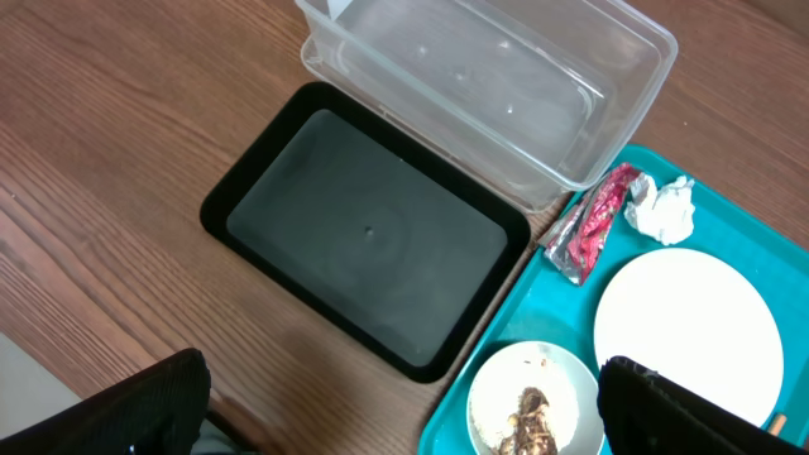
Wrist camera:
The TCP must translate sideways to align with the red wrapper, by 6.5 inches right.
The arm's lateral step to align the jaws with the bowl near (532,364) is 4.7 inches right.
In the gripper's forward direction, the gap from the tips to the bowl measures 8.6 inches.
